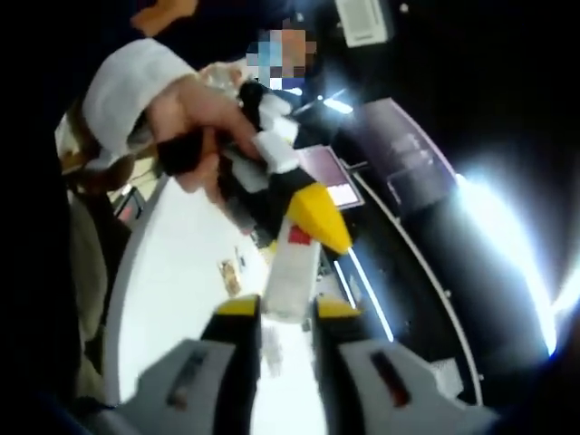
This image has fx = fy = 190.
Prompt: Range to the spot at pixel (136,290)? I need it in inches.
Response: About 4.0 inches from the camera.

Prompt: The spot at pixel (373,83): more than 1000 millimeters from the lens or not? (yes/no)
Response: yes

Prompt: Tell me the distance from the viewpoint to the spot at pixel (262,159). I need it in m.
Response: Maybe 0.128 meters.

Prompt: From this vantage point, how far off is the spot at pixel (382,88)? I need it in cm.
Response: It's about 206.2 centimeters away.

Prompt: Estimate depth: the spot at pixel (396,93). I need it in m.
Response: Roughly 1.881 meters.

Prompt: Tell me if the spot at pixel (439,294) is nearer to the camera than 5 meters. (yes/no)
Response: yes

